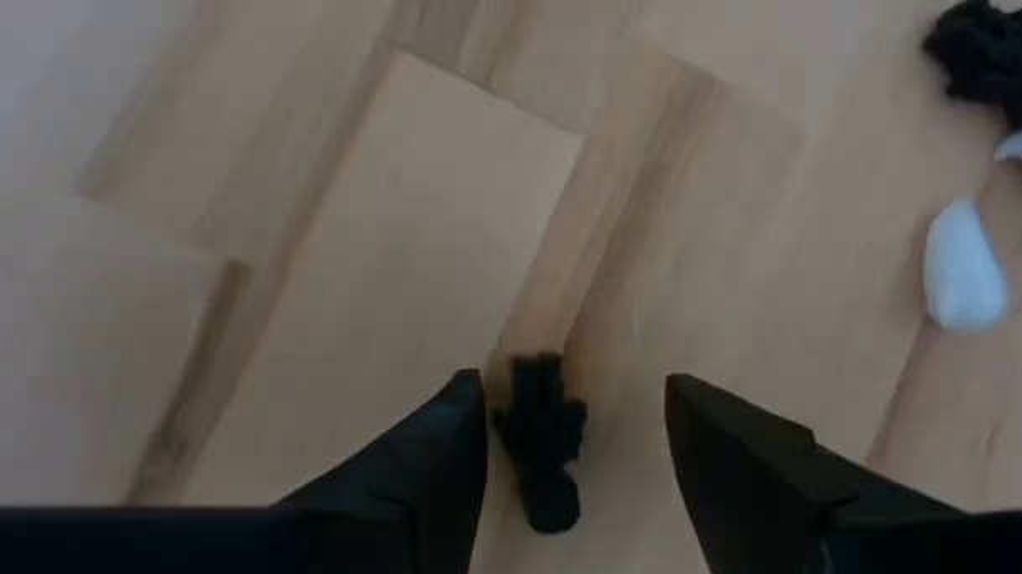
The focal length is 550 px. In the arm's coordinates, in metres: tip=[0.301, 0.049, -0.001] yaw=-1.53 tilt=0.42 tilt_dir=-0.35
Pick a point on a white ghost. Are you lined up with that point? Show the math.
White ghost: pixel (964, 276)
Spot straight below the gripper: (584, 398)
Gap right in the picture ≈ 0.086 m
Gap up in the picture ≈ 0.027 m
Picture right, in the arm's axes = (cos(yaw), sin(yaw)) = (cos(-1.53), sin(-1.53)) = (0.041, -0.999)
Picture up, in the arm's axes = (-sin(yaw), cos(yaw)) = (0.999, 0.041)
Move = gap right × picture right + gap up × picture up = 0.086 × (0.041, -0.999) + 0.027 × (0.999, 0.041) = (0.030, -0.085) m
Target = tip + move = (0.301, 0.049) + (0.030, -0.085) = (0.331, -0.036) m
Length of the move = √(0.030² + (-0.085)²) = 0.090 m
Lined up (within 0.02 m)? 0.090 ≥ 0.02, so no
